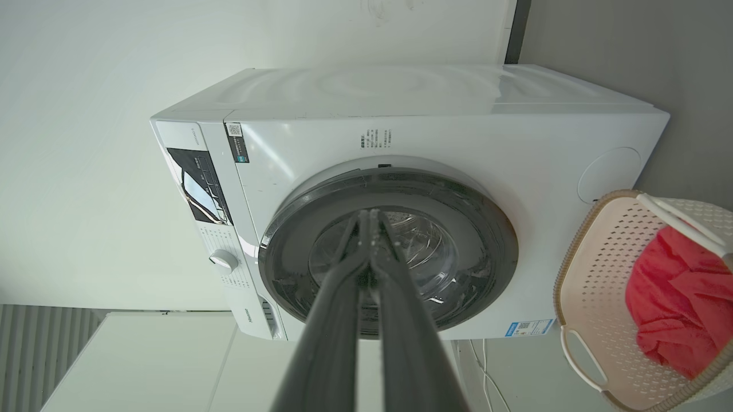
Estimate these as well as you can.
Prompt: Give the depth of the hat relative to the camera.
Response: Can't see any hat.

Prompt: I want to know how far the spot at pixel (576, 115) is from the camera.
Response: 0.442 m.

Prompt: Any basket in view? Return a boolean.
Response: True

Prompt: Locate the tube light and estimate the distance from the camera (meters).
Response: No tube light visible.

